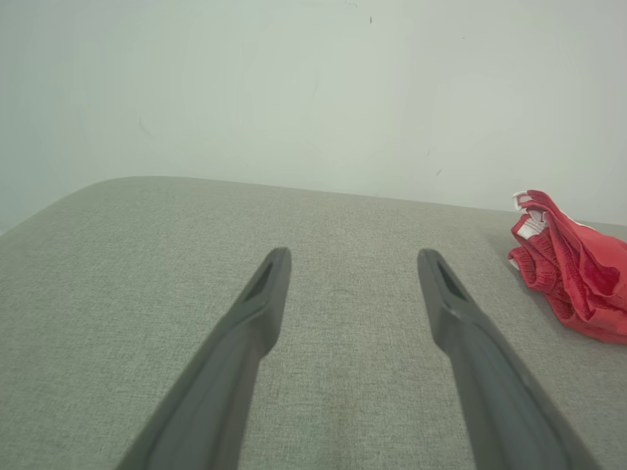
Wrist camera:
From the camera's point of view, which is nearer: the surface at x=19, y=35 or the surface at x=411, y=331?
The surface at x=411, y=331.
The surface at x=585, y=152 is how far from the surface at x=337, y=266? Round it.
66 centimetres.
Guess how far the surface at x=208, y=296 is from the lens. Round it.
26 centimetres.
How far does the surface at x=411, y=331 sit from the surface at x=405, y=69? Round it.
51 centimetres.
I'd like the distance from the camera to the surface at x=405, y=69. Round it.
57 centimetres.
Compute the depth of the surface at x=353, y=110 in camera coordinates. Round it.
61 centimetres.
